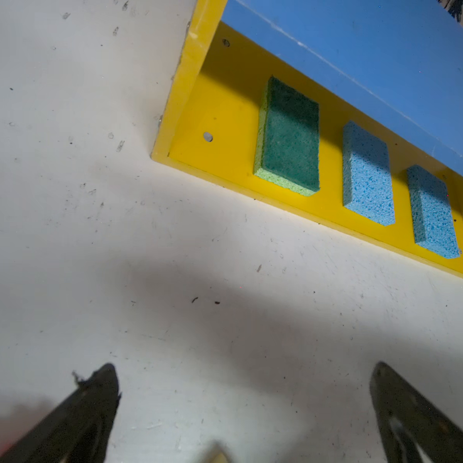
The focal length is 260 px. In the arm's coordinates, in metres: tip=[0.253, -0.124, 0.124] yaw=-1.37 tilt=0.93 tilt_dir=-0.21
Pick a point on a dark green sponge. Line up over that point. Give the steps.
Dark green sponge: pixel (290, 137)
Going straight down, the gripper lands at: (165, 353)
Gap right in the image ≈ 0.103 m
Gap up in the image ≈ 0.192 m
Image right, in the arm's axes = (cos(yaw), sin(yaw)) = (cos(-1.37), sin(-1.37)) = (0.199, -0.980)
Image up, in the arm's axes = (-sin(yaw), cos(yaw)) = (0.980, 0.199)
Move = gap right · image right + gap up · image up = 0.103 · (0.199, -0.980) + 0.192 · (0.980, 0.199) = (0.209, -0.063) m
New position = tip + move = (0.253, -0.124) + (0.209, -0.063) = (0.462, -0.187) m
Distance to move = √(0.209² + (-0.063)²) = 0.218 m
Lined up before the move (within 0.02 m)? 0.218 ≥ 0.02, so no
